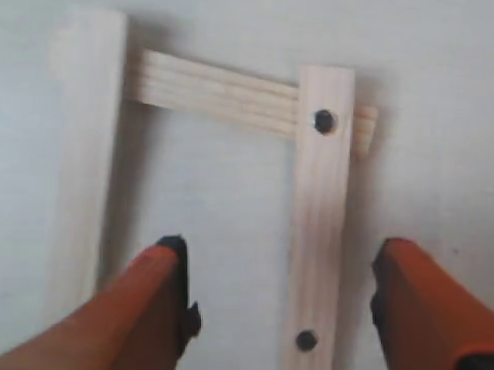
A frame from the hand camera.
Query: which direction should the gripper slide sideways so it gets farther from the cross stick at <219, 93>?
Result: right
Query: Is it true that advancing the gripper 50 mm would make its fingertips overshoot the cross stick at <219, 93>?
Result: no
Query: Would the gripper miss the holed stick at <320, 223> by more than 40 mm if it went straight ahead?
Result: no
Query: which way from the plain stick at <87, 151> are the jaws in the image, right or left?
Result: right
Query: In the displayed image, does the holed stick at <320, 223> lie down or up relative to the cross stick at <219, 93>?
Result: down
